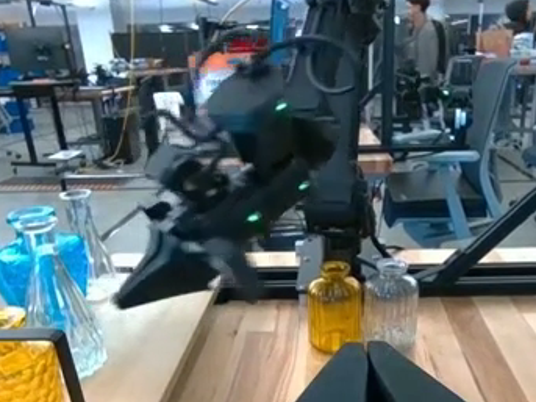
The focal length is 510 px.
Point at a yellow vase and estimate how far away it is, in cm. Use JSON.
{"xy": [336, 290], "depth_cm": 56.8}
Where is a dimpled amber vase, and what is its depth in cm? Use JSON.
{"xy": [2, 374], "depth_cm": 36.2}
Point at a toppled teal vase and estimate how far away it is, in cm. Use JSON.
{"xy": [10, 265], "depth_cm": 47.7}
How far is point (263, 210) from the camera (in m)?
0.450
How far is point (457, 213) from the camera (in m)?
2.048
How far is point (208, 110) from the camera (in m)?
0.408
